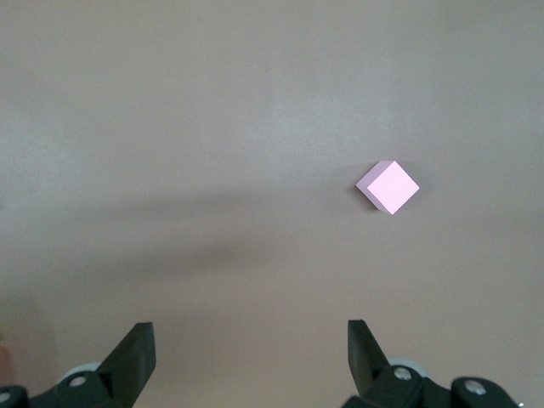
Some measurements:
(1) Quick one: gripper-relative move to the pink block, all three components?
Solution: right 18.5 centimeters, up 5.1 centimeters and forward 34.4 centimeters
